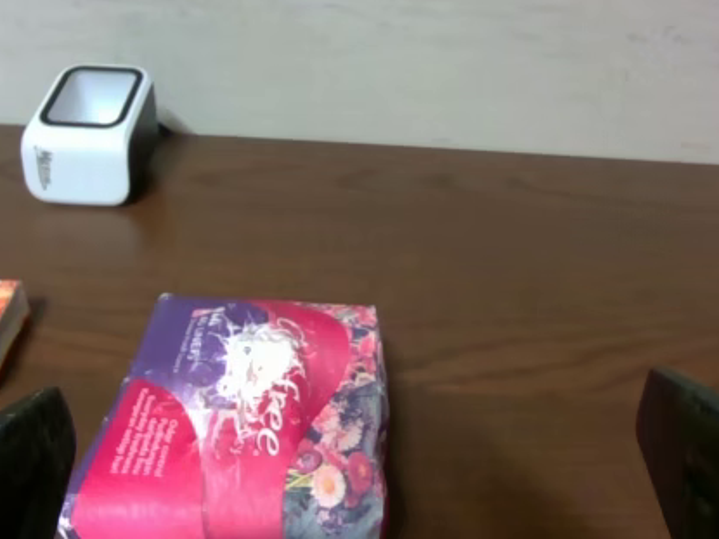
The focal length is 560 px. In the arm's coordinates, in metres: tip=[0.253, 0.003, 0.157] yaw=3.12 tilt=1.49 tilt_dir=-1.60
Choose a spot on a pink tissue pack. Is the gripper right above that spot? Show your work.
Pink tissue pack: at (238, 449)
Where the gripper would land: below the image
Error right in the image ≈ -0.036 m
Error up in the image ≈ 0.078 m
Image right, in the arm's axes = (cos(yaw), sin(yaw)) = (cos(3.12), sin(3.12)) = (-1.000, 0.022)
Image up, in the arm's axes = (-sin(yaw), cos(yaw)) = (-0.022, -1.000)
Move = error right * image right + error up * image up = -0.036 * (-1.000, 0.022) + 0.078 * (-0.022, -1.000) = (0.034, -0.079) m
New position = tip + move = (0.253, 0.003) + (0.034, -0.079) = (0.287, -0.076) m
Length of the move = sqrt(0.034^2 + (-0.079)^2) = 0.086 m
Lined up (within 0.02 m)? 0.086 >= 0.02, so no
